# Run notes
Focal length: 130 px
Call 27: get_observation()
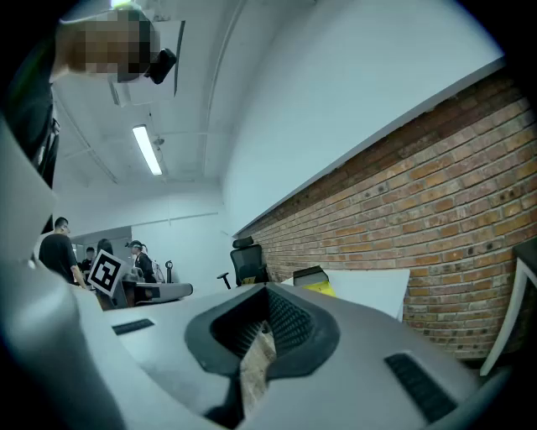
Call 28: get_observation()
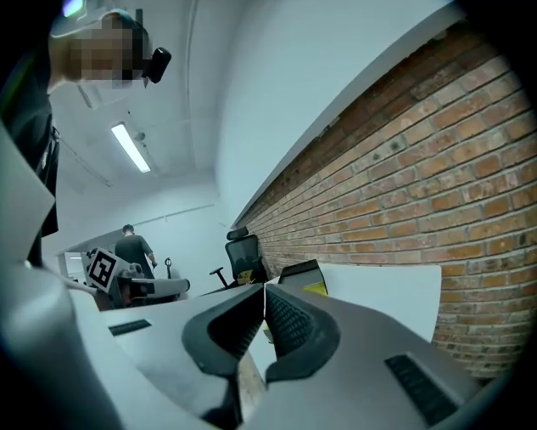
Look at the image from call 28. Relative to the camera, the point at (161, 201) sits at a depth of 255 cm.
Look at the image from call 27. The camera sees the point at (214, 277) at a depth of 273 cm.
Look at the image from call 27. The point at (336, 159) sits 62 cm from the camera.
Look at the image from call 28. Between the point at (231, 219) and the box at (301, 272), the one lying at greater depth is the point at (231, 219).
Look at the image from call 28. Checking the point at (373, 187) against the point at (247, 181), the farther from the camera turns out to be the point at (247, 181).
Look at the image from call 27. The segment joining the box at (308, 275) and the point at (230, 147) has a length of 246 cm.
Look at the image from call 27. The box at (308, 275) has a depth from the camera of 77 cm.
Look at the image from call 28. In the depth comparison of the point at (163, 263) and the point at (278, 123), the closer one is the point at (278, 123).
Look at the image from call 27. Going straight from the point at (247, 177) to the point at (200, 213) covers 195 cm.
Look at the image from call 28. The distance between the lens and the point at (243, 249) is 176 cm.
